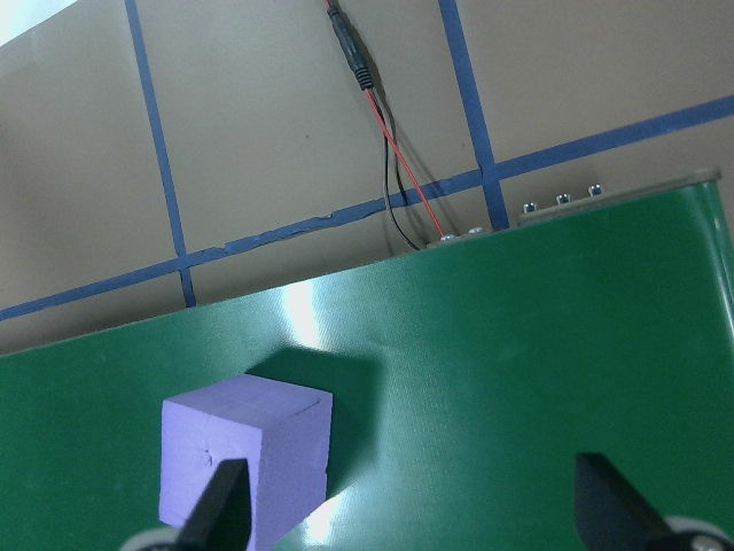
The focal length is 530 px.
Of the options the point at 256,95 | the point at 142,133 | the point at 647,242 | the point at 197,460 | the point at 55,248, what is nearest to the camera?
the point at 647,242

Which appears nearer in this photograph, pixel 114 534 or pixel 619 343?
pixel 619 343

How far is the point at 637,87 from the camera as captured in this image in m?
0.280

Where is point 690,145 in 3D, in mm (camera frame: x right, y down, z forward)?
(164, -66, 272)

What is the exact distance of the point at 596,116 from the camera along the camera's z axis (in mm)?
288

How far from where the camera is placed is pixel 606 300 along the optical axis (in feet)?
0.739

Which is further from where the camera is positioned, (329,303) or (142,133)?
(142,133)

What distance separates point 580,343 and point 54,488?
0.352m

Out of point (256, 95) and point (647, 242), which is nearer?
point (647, 242)

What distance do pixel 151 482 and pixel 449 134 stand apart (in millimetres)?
279

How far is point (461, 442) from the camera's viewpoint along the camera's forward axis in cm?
25.1

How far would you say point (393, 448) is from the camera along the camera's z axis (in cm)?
26.5

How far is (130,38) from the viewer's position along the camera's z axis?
0.417 metres

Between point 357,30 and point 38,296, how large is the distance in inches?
14.17

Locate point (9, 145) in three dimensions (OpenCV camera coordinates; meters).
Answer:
(-0.327, -0.117, 0.477)

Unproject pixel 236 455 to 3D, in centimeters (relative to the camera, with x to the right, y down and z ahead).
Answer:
(-6.0, 8.1, 23.7)

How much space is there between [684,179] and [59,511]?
0.418 meters

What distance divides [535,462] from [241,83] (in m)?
0.309

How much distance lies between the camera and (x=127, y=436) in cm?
33.2

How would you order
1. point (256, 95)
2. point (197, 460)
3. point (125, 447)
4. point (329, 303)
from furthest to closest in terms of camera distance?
1. point (256, 95)
2. point (125, 447)
3. point (329, 303)
4. point (197, 460)

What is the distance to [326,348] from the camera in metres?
0.277

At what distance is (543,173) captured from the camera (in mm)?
300

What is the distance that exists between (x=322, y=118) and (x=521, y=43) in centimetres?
13.1
